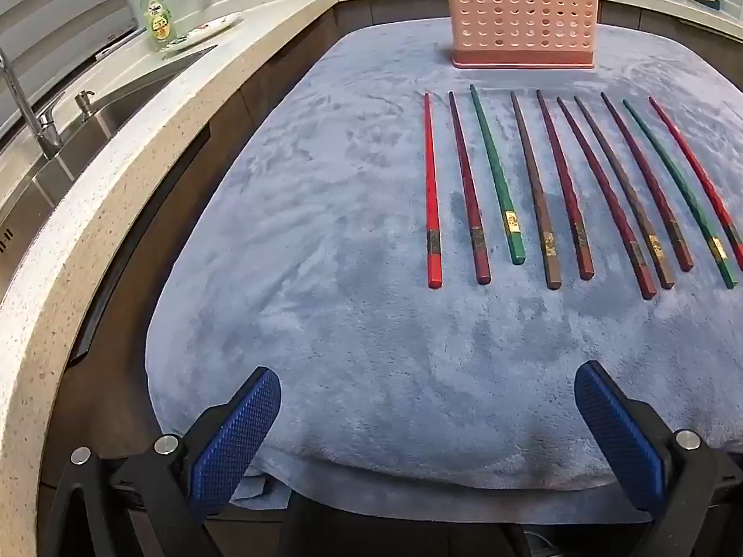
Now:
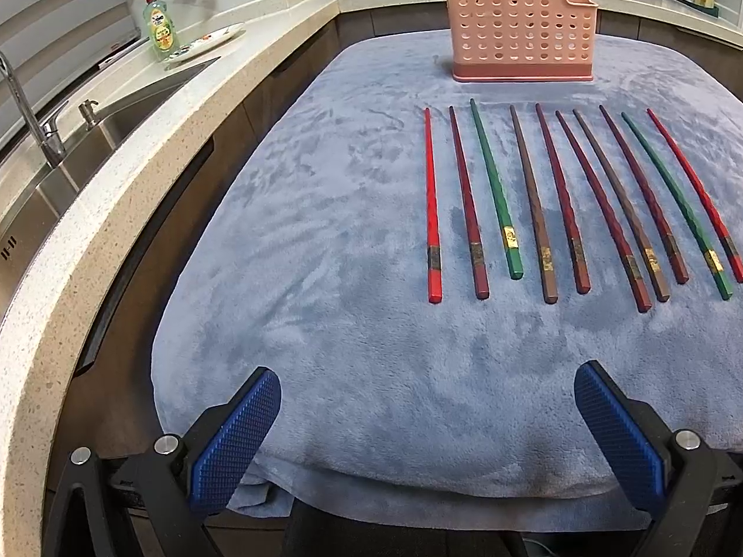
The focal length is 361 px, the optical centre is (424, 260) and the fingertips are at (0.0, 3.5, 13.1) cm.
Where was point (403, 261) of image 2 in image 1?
[403, 245]
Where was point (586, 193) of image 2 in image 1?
[589, 179]
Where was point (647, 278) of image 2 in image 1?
[651, 265]
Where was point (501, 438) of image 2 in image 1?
[504, 428]
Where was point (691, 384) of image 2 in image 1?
[698, 373]
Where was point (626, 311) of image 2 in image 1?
[631, 297]
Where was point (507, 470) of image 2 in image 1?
[510, 460]
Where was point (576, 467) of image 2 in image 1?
[581, 457]
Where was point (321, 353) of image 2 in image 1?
[318, 339]
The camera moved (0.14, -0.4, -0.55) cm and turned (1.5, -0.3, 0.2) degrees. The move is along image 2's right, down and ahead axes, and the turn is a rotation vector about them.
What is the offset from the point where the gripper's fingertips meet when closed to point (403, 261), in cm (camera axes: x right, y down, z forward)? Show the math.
Same point in image 1: (403, 245)
Lens distortion: small
Corrected for the turn = (403, 245) rotated by (-1.5, 0.3, -0.2) degrees = (405, 255)
Shift in y = 255 - 261 = -6 px, too small to triangulate
Depth by eye: about 23.3 cm
Right of the camera = (x - centre x) * depth / focal length = (403 - 424) * 23.3 / 361 = -1.4 cm
Down from the camera = (y - centre y) * depth / focal length = (261 - 260) * 23.3 / 361 = 0.1 cm
From the fingertips = (right, down, depth) - fingertips = (-1.4, 0.1, 23.3) - (0.0, 3.5, 13.1) = (-1.4, -3.4, 10.2) cm
Between the fingers? no
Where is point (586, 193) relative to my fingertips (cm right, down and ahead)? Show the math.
Same point in image 1: (589, 179)
Lens distortion: too large to triangulate
Depth by eye: about 25.5 cm
Right of the camera: about 12.5 cm
Down from the camera: about -5.1 cm
From the fingertips = (right, down, depth) - fingertips = (12.5, -5.1, 25.5) - (0.0, 3.5, 13.1) = (12.5, -8.6, 12.4) cm
Between the fingers? no
